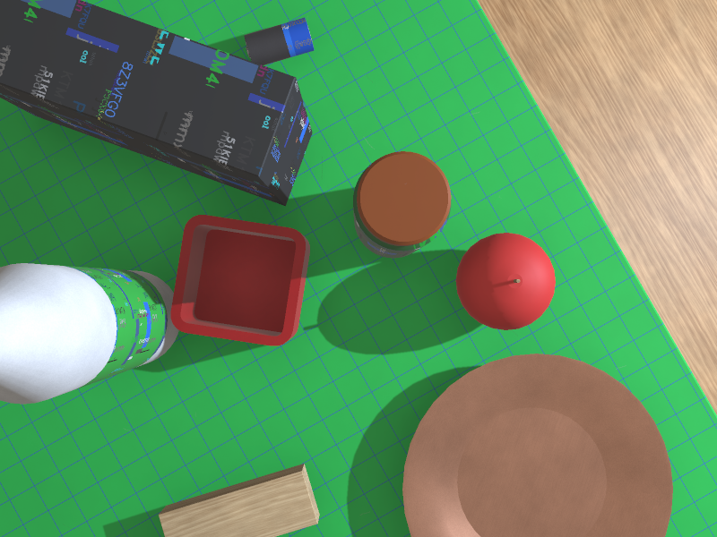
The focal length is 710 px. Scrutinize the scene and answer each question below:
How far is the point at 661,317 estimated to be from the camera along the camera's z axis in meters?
1.42

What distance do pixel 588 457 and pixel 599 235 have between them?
0.581 ft

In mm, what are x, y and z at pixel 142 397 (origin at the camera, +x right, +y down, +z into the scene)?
(-173, 104, 565)

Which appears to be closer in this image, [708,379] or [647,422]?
[647,422]

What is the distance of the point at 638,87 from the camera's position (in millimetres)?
1429

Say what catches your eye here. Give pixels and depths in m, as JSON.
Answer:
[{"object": "jar", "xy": [401, 204], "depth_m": 0.426}, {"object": "battery", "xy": [279, 42], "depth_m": 0.546}]

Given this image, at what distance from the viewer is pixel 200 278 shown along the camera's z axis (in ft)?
1.85

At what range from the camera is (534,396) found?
557 millimetres

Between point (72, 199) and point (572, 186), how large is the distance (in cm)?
40.3

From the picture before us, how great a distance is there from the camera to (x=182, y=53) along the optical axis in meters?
0.42

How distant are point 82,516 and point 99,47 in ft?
1.20

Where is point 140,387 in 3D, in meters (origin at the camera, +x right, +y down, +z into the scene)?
(-0.175, 0.096, 0.565)

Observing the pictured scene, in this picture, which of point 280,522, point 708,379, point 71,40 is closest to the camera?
point 71,40

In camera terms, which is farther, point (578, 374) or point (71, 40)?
point (578, 374)

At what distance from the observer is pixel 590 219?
568 mm

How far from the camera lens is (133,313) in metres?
0.45

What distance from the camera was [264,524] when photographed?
0.54 meters

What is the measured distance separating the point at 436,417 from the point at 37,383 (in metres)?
0.30
